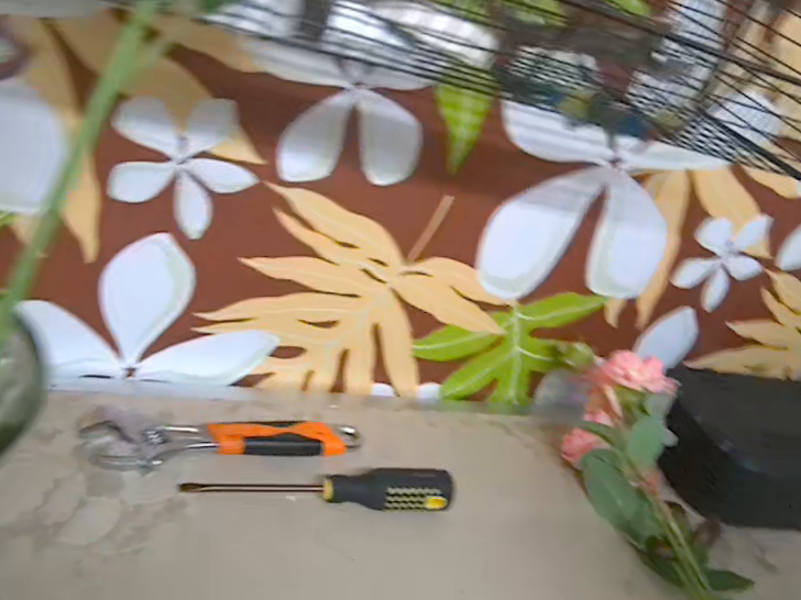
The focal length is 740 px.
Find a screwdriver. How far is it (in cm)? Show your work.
Pixel: (387, 488)
Opposite edges: (180, 490), (452, 490)
Apparent span = 452 - 180 = 272 px
Physical span ≈ 18.5 cm
Distance = focal length × physical span / apparent span = 740 × 18.5 / 272 = 50.3 cm
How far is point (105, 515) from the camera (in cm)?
44.5
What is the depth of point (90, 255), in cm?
51.7
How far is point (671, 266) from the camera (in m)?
0.679
